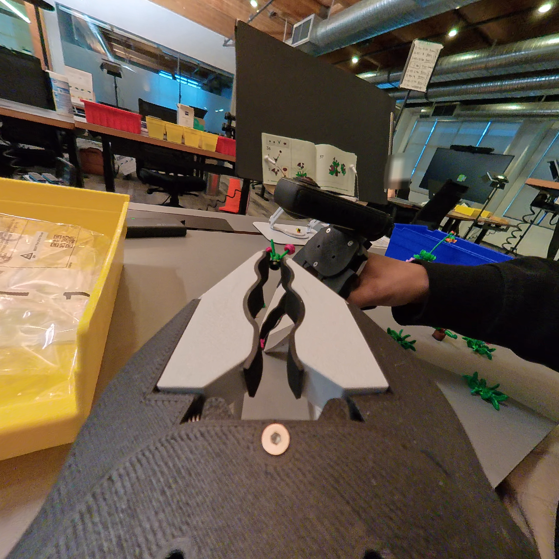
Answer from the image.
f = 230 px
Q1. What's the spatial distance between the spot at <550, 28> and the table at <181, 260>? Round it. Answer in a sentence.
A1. It's about 621 cm.

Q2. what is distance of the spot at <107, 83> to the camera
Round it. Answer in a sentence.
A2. I'd say 410 cm.

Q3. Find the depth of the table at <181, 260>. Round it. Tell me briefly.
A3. Depth: 42 cm.

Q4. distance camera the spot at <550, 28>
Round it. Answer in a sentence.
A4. It's roughly 339 cm from the lens.

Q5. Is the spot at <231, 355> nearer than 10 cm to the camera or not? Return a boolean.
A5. true

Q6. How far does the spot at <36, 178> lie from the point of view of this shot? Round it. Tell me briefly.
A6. 139 cm or so.

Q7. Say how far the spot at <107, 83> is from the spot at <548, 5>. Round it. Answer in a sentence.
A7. I'd say 643 cm.

